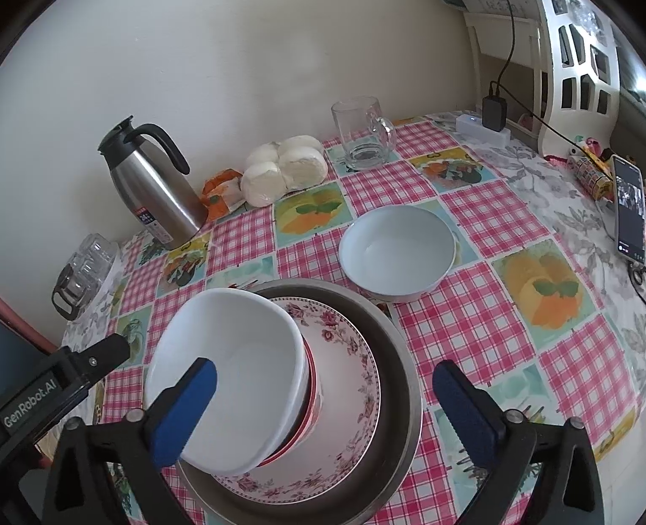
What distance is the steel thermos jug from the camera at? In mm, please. 383
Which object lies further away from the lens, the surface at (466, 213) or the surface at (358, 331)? surface at (466, 213)
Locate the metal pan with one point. (398, 366)
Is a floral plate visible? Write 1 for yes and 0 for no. 1
